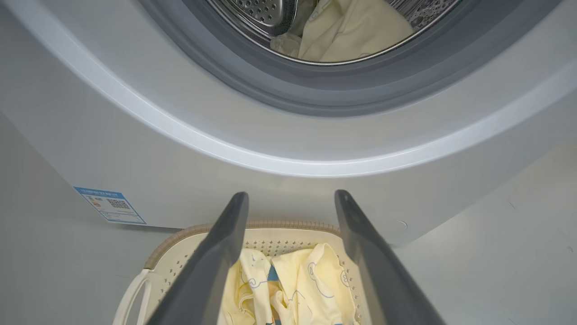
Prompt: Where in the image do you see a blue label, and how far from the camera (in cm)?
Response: 110,205, 22.5 centimetres

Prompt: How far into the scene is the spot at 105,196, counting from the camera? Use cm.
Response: 21.1

